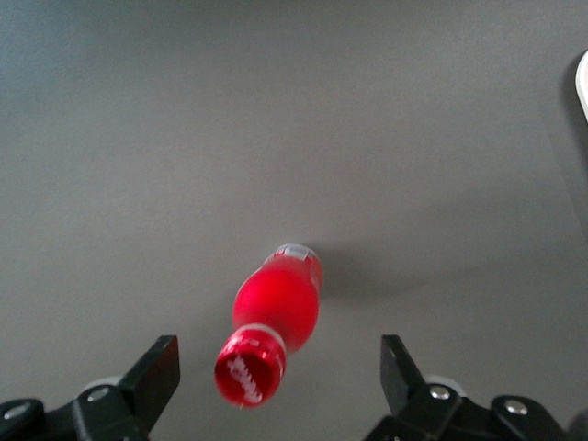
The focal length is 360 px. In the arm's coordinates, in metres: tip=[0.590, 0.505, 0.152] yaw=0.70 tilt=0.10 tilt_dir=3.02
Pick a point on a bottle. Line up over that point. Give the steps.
Bottle: pixel (277, 300)
Spot straight below the gripper: (275, 342)
Gap right in the image ~ -0.001 m
Gap up in the image ~ 0.013 m
Image right, in the arm's axes = (cos(yaw), sin(yaw)) = (cos(0.70), sin(0.70)) = (0.765, 0.644)
Image up, in the arm's axes = (-sin(yaw), cos(yaw)) = (-0.644, 0.765)
Move = gap right * image right + gap up * image up = -0.001 * (0.765, 0.644) + 0.013 * (-0.644, 0.765) = (-0.009, 0.009) m
New position = tip + move = (0.590, 0.505) + (-0.009, 0.009) = (0.581, 0.514) m
Length of the move = sqrt((-0.009)**2 + 0.009**2) = 0.013 m
Already lined up (within 0.02 m)? 0.013 < 0.02, so yes
